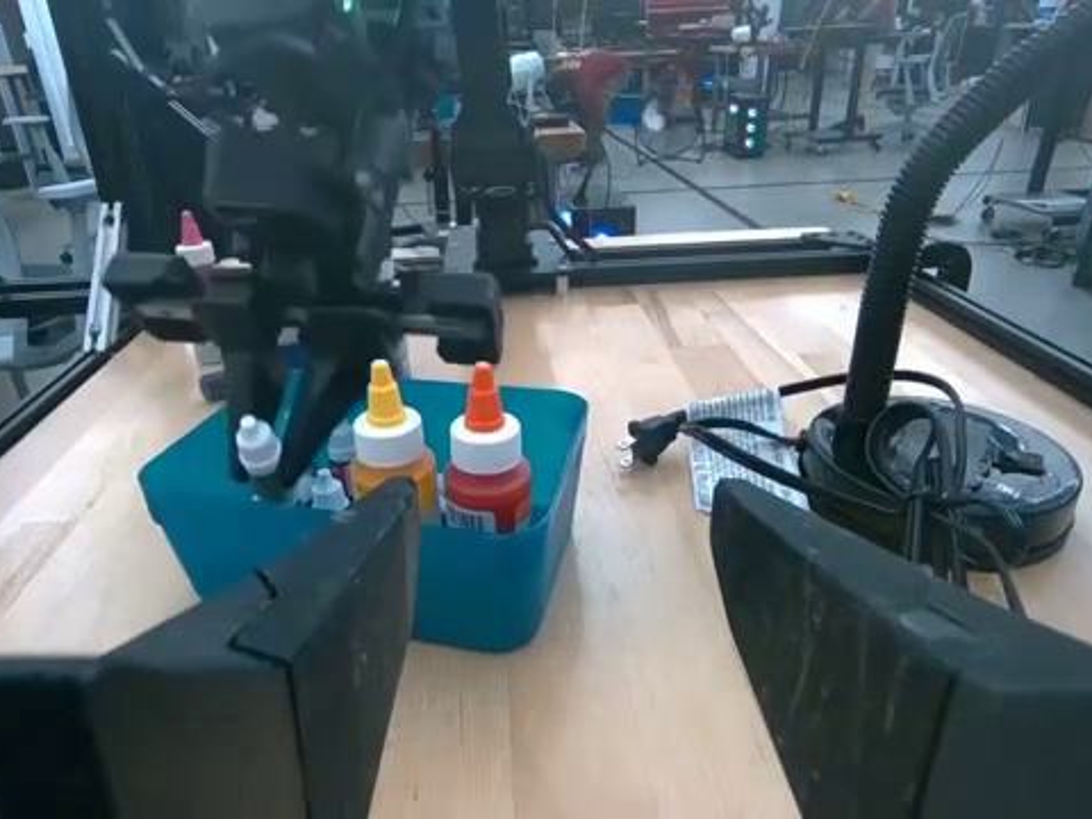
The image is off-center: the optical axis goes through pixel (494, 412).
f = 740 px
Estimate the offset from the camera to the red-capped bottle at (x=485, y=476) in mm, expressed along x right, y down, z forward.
(-5, 24, 271)
